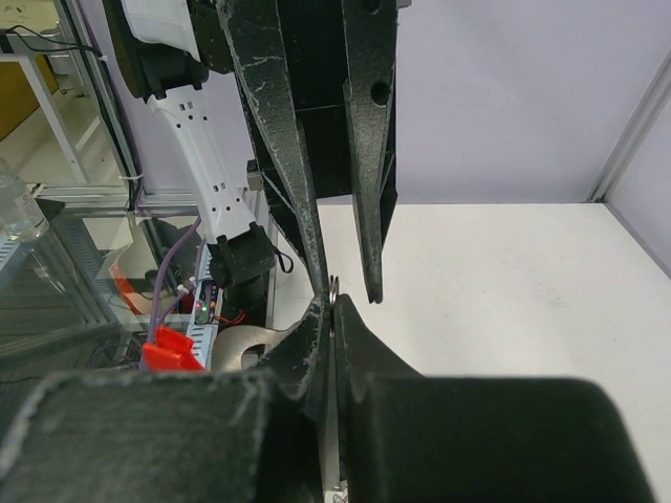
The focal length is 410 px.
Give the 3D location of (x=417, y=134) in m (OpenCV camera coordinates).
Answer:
(0.161, -0.239, 0.814)

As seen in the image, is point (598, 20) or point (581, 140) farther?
point (581, 140)

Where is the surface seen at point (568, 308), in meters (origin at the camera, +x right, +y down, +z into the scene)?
(0.380, 0.089, 0.664)

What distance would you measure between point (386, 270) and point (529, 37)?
0.473 metres

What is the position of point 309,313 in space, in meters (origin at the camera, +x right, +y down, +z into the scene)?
(-0.008, 0.017, 0.120)

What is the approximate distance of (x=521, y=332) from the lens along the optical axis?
0.627m

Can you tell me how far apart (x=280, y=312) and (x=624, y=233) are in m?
0.703

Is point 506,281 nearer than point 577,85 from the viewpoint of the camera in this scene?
Yes

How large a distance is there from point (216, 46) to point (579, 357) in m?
0.620

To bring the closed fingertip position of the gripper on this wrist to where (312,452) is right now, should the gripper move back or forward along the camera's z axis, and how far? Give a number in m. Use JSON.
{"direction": "back", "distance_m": 0.094}

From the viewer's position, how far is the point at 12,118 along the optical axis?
2445mm

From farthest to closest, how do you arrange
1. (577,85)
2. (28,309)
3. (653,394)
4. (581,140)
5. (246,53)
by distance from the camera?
1. (581,140)
2. (577,85)
3. (28,309)
4. (653,394)
5. (246,53)

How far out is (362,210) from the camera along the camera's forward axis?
0.513 ft

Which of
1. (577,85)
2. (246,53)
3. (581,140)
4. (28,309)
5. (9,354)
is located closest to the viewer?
(246,53)

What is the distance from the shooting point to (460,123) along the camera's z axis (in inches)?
31.52

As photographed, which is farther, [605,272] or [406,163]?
[406,163]

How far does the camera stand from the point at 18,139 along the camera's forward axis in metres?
2.390

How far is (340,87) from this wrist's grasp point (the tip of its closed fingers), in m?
0.092

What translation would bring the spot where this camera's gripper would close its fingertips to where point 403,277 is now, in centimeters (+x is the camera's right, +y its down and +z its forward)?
(11.5, 2.2, 55.3)

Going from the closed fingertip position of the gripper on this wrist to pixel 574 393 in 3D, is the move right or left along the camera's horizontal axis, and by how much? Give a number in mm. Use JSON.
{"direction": "right", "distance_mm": 21}

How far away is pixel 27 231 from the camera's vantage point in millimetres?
724

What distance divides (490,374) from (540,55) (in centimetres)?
56.2

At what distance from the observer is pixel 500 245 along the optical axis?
0.772 metres

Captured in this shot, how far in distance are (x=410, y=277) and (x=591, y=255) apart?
36.1 centimetres

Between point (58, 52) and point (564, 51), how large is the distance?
33.32 inches

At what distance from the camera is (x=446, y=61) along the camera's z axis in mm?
717

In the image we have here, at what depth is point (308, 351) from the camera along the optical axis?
0.091 meters
